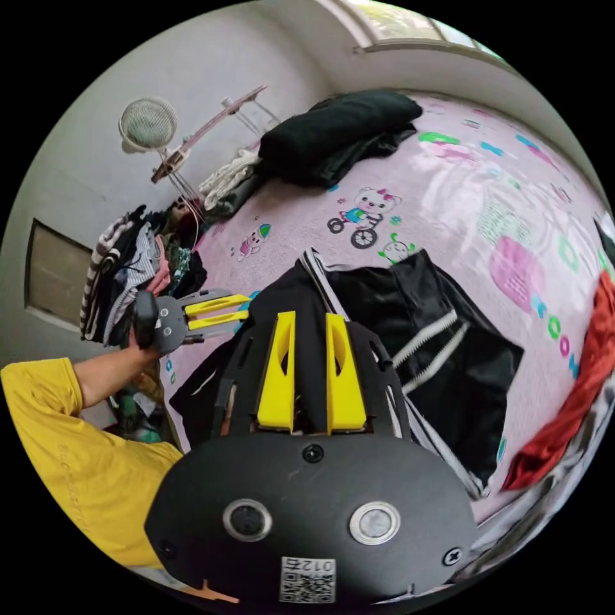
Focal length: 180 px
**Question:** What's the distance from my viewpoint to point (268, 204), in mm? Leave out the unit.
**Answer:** 518

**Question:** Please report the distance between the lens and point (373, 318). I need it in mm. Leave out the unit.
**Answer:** 237

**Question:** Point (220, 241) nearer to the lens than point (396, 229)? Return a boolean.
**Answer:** False

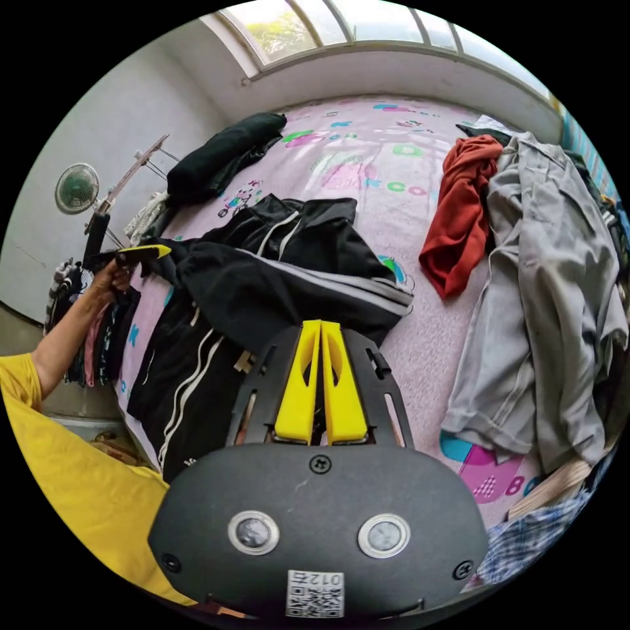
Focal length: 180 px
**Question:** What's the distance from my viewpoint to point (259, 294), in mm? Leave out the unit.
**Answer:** 270

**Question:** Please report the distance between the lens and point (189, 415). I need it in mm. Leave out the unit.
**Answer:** 251

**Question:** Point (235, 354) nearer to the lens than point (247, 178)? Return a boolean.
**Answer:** True

